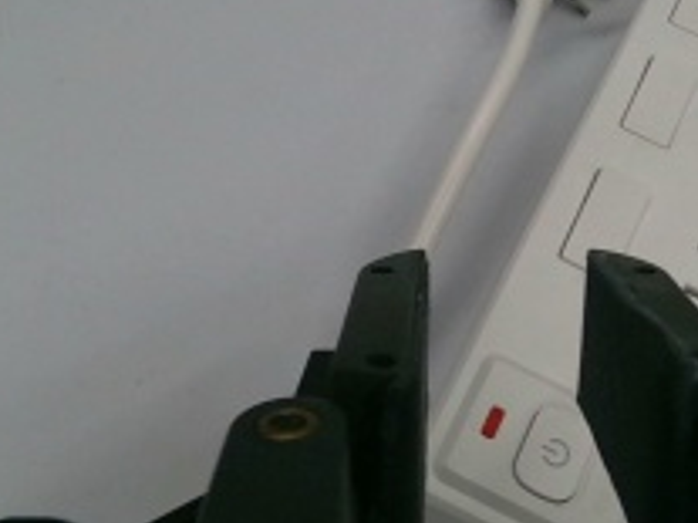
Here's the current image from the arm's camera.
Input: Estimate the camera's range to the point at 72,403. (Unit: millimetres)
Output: About 170 mm from the camera.
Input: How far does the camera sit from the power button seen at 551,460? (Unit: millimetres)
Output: About 139 mm.
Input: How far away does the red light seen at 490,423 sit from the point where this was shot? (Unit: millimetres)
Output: 142 mm from the camera.
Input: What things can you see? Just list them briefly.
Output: Power strip, white cable, gripper fingers, pale surface
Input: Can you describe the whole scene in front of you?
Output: My two dark gripper fingers are open above a white power strip lying on a plain pale grey surface. The strip has a switch with a power symbol and a small red indicator beside it. A white cable runs alongside the strip toward the top of the view.
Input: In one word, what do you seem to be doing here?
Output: Reaching
